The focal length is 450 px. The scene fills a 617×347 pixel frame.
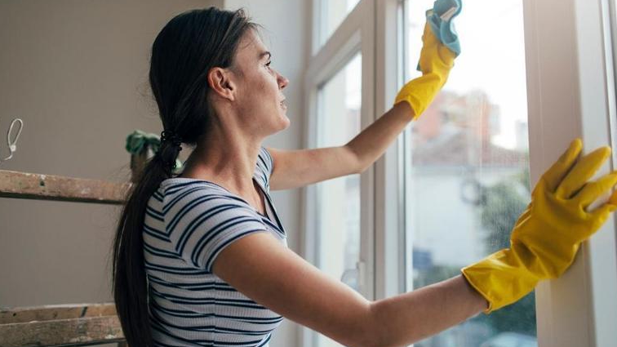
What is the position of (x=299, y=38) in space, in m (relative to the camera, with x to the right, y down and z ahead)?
(-0.04, -0.63, 2.13)

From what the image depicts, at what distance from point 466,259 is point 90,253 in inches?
88.7

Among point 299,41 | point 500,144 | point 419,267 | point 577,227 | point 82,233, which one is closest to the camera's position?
point 577,227

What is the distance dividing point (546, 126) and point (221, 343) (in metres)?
0.69

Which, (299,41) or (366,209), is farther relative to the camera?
(299,41)

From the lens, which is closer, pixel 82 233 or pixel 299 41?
pixel 299 41

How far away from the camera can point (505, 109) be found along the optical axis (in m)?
0.92

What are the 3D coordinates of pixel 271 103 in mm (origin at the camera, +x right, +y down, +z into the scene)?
(-81, -153, 997)

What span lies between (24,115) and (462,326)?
2.56 meters

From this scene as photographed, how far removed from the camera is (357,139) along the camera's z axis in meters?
1.18

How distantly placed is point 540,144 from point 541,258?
0.62 ft

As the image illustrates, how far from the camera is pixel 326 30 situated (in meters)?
2.02

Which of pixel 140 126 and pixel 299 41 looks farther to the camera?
pixel 140 126

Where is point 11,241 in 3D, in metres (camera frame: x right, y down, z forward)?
(-1.58, 0.36, 2.45)

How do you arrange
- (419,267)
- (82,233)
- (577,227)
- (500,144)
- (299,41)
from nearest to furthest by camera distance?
(577,227) < (500,144) < (419,267) < (299,41) < (82,233)

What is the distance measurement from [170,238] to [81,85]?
2.27 meters

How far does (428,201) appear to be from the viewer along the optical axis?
3.84 ft

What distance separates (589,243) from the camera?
62 centimetres

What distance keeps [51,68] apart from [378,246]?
231cm

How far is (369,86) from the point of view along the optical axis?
136 cm

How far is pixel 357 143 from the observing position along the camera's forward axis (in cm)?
118

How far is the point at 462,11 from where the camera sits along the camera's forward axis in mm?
1075

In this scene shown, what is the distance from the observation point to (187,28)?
959mm
